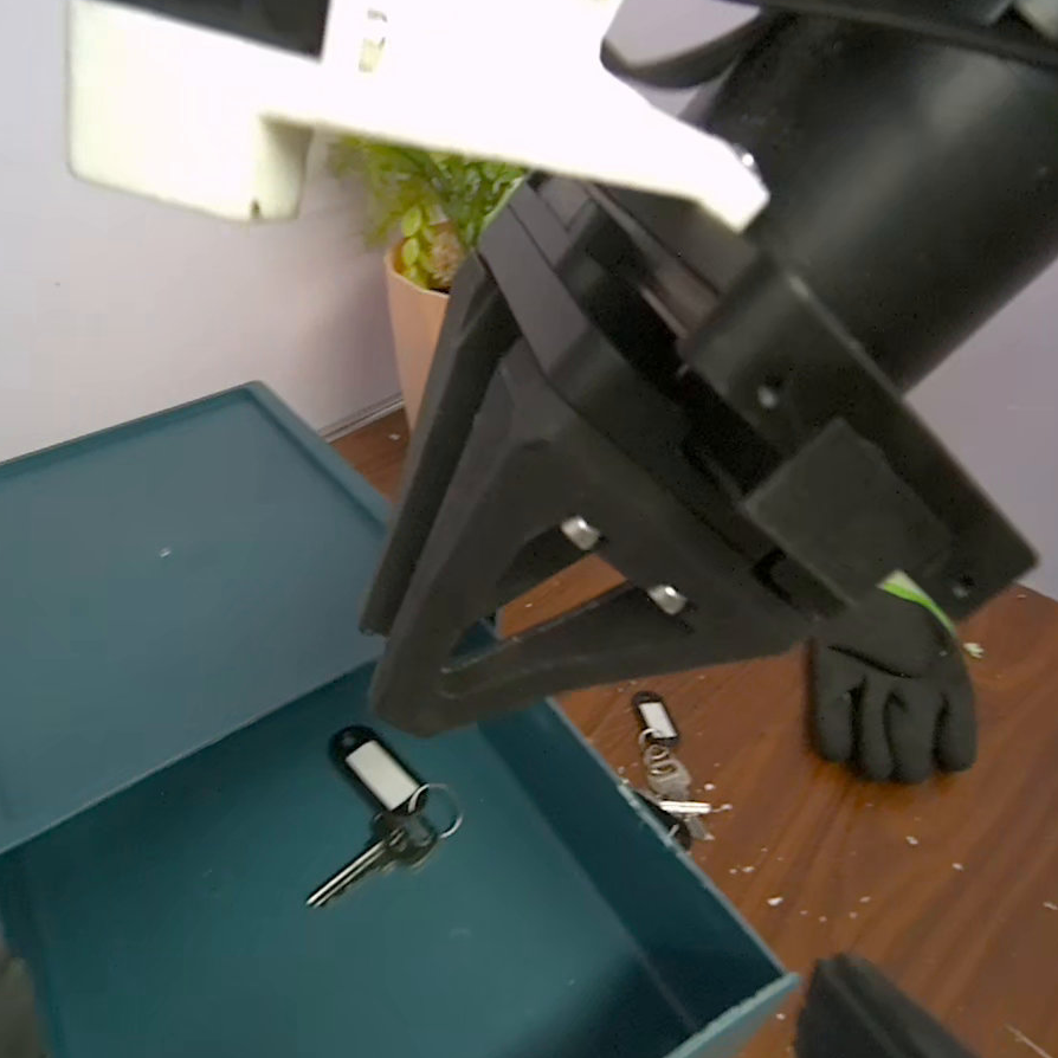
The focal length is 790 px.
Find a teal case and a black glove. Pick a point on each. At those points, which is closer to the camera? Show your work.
Teal case: pixel (524, 991), depth ≈ 27.0 cm
Black glove: pixel (896, 718), depth ≈ 51.2 cm
Depths: 27.0 < 51.2
Answer: teal case
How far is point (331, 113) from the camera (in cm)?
9.5
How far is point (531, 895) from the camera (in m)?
0.29
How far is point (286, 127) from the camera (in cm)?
10.0
